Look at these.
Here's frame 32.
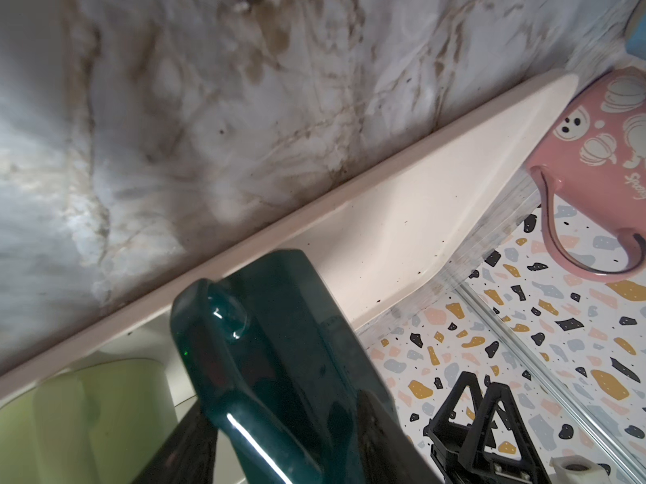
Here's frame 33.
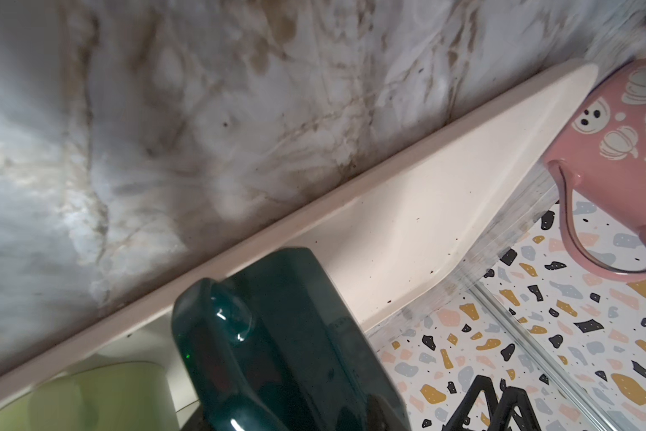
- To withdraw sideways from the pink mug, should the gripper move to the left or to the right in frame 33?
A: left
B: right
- A
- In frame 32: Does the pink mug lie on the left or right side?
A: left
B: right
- B
